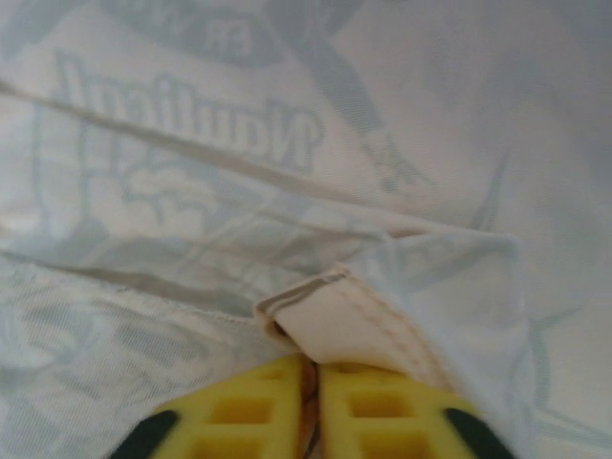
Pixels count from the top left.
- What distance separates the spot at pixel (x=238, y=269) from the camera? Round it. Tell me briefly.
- The depth is 4 inches.
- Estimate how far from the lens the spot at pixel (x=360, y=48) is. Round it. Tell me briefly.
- 4 inches or so.
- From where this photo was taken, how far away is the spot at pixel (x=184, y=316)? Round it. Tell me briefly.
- 4 inches.
